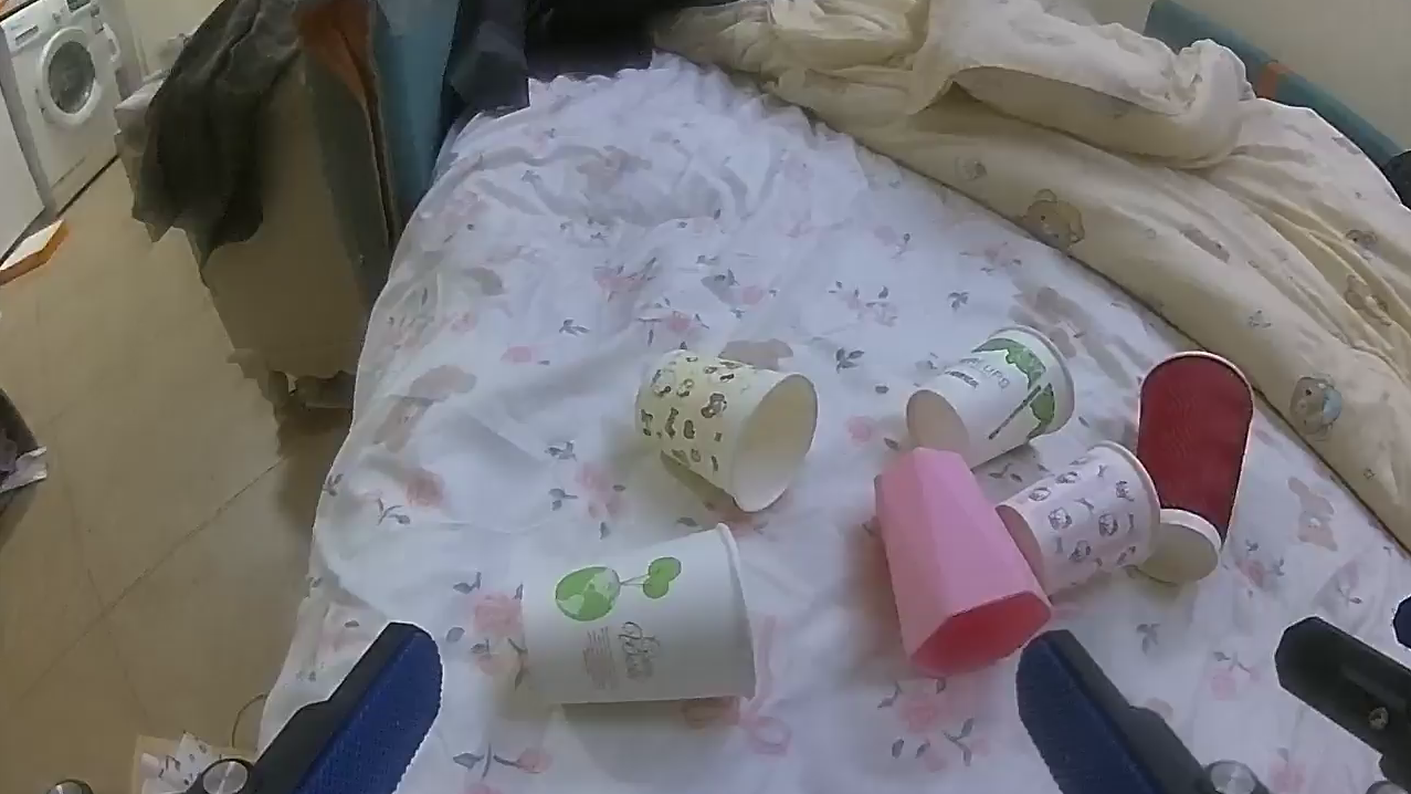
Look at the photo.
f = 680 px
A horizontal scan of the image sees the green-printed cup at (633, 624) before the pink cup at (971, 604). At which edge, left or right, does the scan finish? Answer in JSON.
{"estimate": "right"}

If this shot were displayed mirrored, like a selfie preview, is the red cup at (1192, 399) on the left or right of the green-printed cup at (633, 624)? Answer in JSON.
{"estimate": "left"}

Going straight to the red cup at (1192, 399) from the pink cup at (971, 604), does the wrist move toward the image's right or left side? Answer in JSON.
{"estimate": "right"}

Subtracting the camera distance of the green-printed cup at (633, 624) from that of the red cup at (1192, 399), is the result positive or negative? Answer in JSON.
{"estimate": "positive"}

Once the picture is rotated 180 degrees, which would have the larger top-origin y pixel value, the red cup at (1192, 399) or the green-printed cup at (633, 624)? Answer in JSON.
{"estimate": "the red cup"}

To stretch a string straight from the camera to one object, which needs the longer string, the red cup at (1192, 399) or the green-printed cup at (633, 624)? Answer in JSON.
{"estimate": "the red cup"}

